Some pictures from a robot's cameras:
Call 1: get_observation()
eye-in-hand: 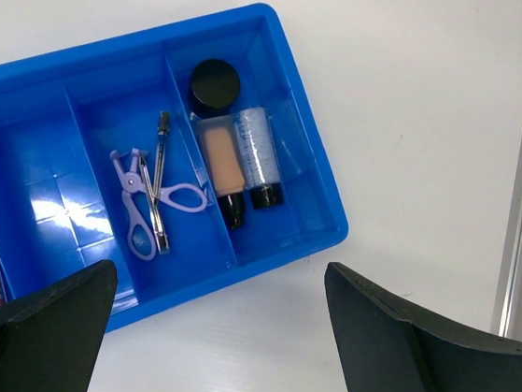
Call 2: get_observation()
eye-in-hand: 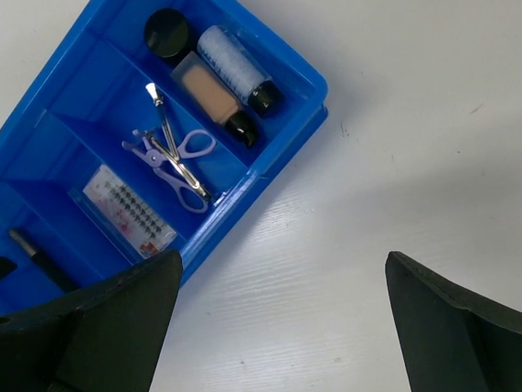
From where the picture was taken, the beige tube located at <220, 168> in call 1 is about 32.4 centimeters away.
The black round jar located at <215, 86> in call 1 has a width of 4.5 centimeters.
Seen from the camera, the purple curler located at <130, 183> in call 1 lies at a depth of 32.1 centimeters.
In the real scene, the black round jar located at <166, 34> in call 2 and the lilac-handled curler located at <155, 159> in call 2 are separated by 11.5 centimeters, point to point.
